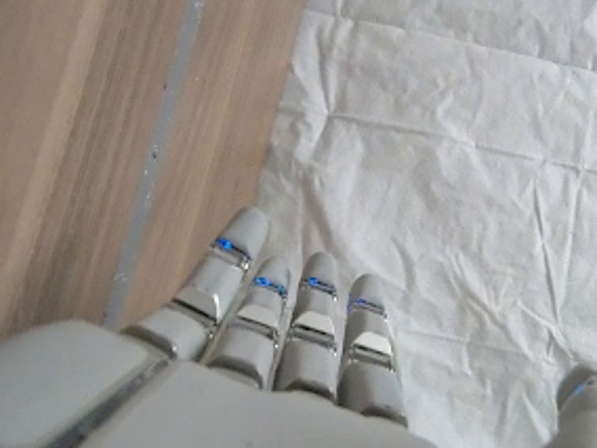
Find the depth of the spot at [520, 32].
A. 1910 mm
B. 527 mm
C. 277 mm
D. 1003 mm
B
If I'm looking through this camera, how far away is the spot at [97, 175]?
A. 447 mm
B. 221 mm
C. 901 mm
B
Between the spot at [26, 284] and the spot at [501, 43], which is at greater depth?
A. the spot at [26, 284]
B. the spot at [501, 43]
B
how far is the spot at [354, 32] from the spot at [97, 175] in real life
A. 1878 mm
B. 403 mm
C. 4057 mm
D. 870 mm
B
